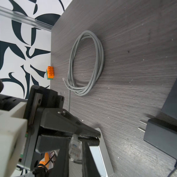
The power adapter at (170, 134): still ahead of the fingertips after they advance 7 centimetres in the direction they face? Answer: no
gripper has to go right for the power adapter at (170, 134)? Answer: yes
